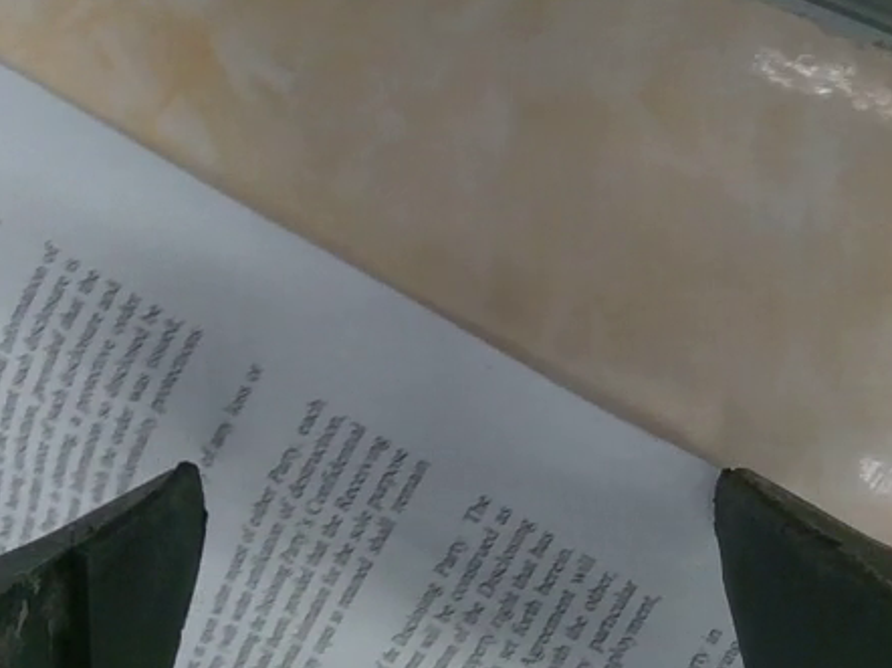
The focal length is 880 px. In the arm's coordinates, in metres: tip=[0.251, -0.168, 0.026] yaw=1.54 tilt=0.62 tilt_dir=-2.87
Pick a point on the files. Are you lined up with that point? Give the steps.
Files: at (231, 392)
Going straight down, the gripper lands at: (474, 458)
Gap right in the picture ≈ -0.047 m
Gap up in the picture ≈ 0.010 m
Picture right, in the arm's axes = (cos(yaw), sin(yaw)) = (cos(1.54), sin(1.54)) = (0.031, 1.000)
Picture up, in the arm's axes = (-sin(yaw), cos(yaw)) = (-1.000, 0.031)
Move = gap right * picture right + gap up * picture up = -0.047 * (0.031, 1.000) + 0.010 * (-1.000, 0.031) = (-0.011, -0.047) m
New position = tip + move = (0.251, -0.168) + (-0.011, -0.047) = (0.240, -0.215) m
Length of the move = sqrt((-0.011)^2 + (-0.047)^2) = 0.048 m
Lined up (within 0.02 m)? 0.048 >= 0.02, so no
